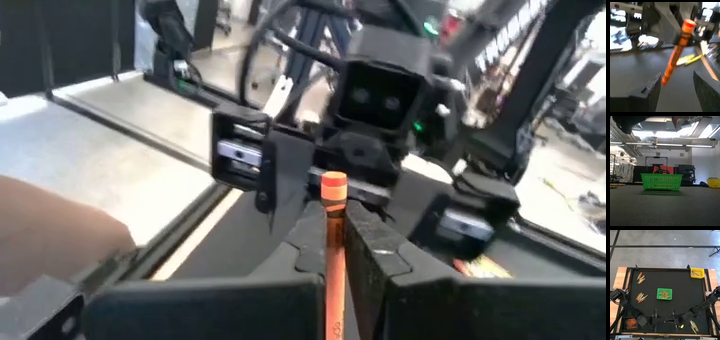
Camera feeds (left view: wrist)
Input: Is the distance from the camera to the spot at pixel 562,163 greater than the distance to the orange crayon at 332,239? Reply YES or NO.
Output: YES
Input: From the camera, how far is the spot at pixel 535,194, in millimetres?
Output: 3054
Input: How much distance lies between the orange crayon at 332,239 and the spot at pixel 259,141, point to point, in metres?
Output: 0.104
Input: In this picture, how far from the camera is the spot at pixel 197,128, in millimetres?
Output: 2057
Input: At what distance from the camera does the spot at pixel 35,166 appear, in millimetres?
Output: 1356
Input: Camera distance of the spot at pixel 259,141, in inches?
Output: 7.6
